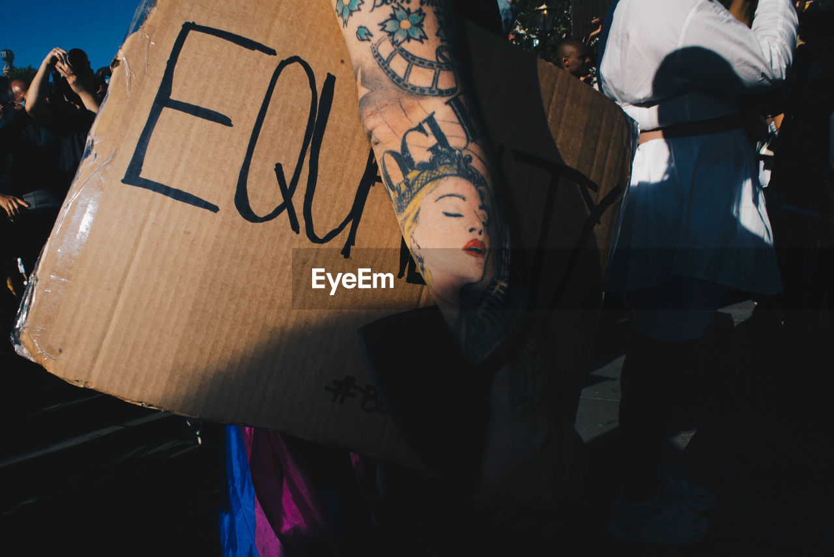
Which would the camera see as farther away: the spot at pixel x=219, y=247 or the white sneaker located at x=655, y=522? The white sneaker located at x=655, y=522.
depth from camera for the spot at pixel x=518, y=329 25.4 inches.
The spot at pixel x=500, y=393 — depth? 24.8 inches.
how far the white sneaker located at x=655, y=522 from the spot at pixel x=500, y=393 49.2 inches.
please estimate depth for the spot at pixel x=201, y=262 26.4 inches.
